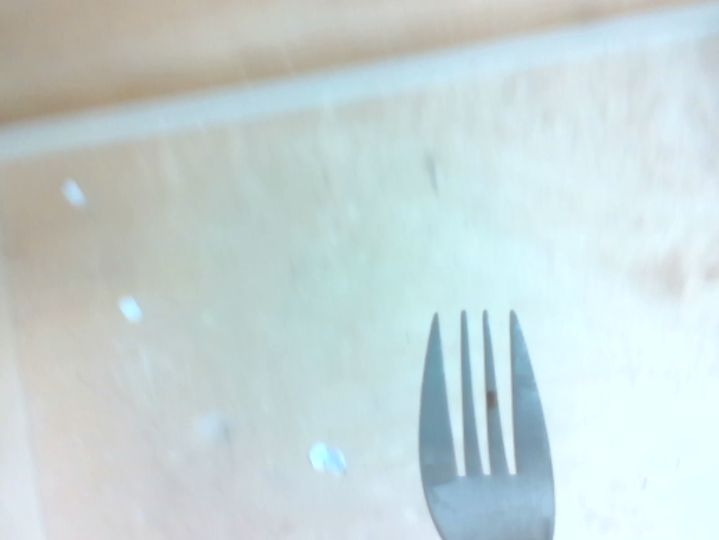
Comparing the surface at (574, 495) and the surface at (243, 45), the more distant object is the surface at (574, 495).
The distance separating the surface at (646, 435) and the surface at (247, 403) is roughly 18.4 centimeters.
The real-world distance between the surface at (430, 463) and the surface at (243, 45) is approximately 23.2 centimeters.
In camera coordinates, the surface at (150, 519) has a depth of 37.5 centimeters.
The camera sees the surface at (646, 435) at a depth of 39.0 centimeters.
